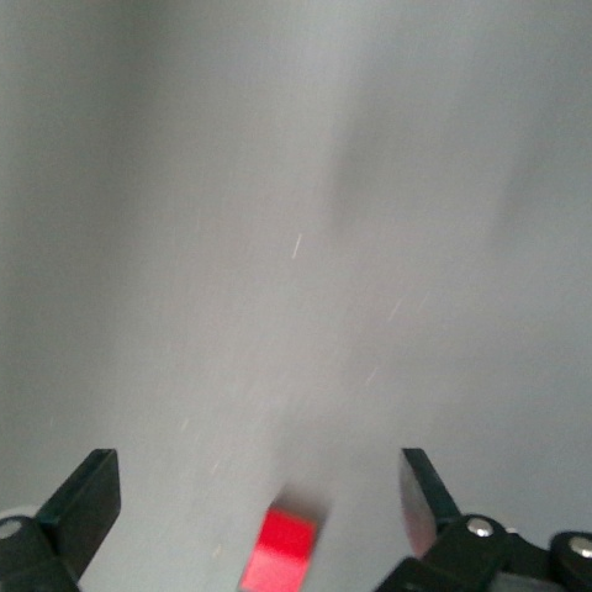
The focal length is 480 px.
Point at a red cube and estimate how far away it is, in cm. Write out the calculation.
Position in the image: (279, 564)
Edges: (254, 548), (307, 568)
Size in the image = √((307 - 254)² + (568 - 548)²) = 57 px
Real size ≈ 3.7 cm
Depth = focal length × real size / size in the image = 480 × 3.7 / 57 = 31.2 cm
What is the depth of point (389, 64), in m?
0.264
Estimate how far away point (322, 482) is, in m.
0.323
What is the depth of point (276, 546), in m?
0.315
